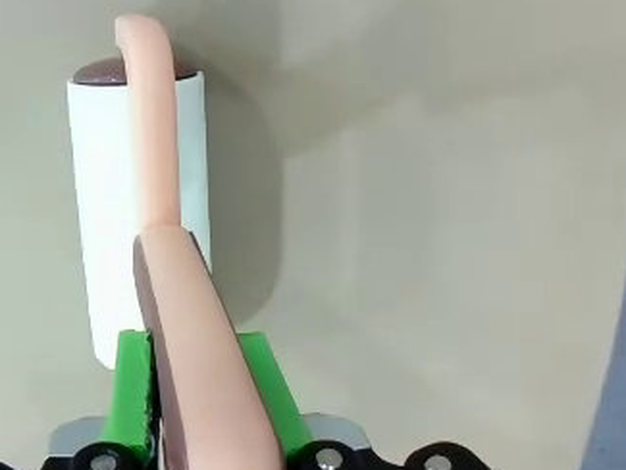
Guess how far the surface at (509,31) is from the lens. Reply in plain English. Along the camera's viewing axis, the surface at (509,31) is 214 millimeters out.
What depth does the camera see the surface at (521,128) at? Reply in plain English. The distance between the lens and the surface at (521,128) is 225 millimeters.
What's the z-distance of the surface at (339,22) from the camera? Reply in plain English. The surface at (339,22) lies at roughly 224 millimeters from the camera.
